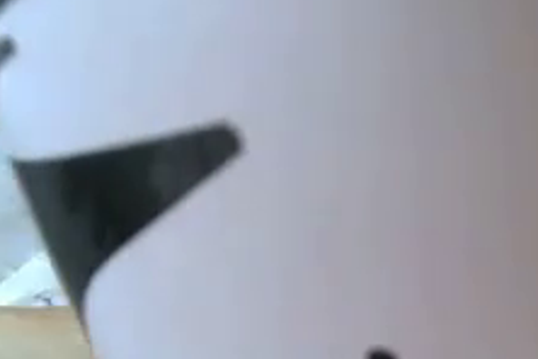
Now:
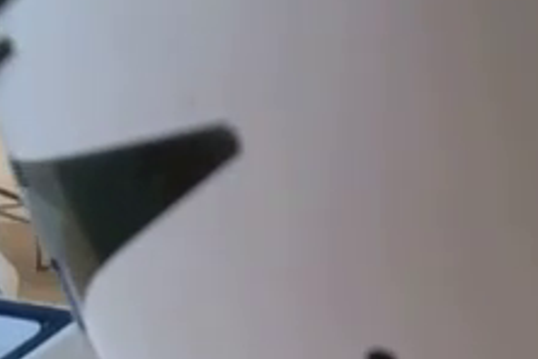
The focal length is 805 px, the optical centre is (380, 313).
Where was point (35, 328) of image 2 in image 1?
hidden
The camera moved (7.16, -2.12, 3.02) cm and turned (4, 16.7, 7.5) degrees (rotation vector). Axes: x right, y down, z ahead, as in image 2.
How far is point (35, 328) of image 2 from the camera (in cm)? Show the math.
In image 1: hidden, so can't triangulate
Depth ≈ 36.3 cm
